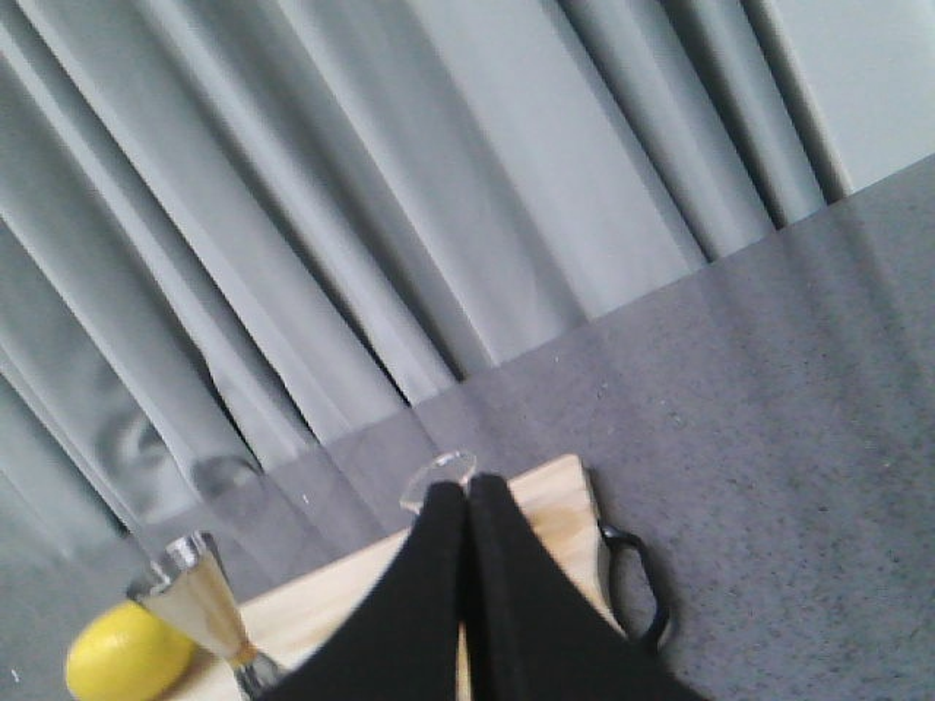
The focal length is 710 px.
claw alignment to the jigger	0.14 meters left, 0.16 meters down
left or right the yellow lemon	left
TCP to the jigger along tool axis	0.18 meters
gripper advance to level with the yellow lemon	0.25 meters
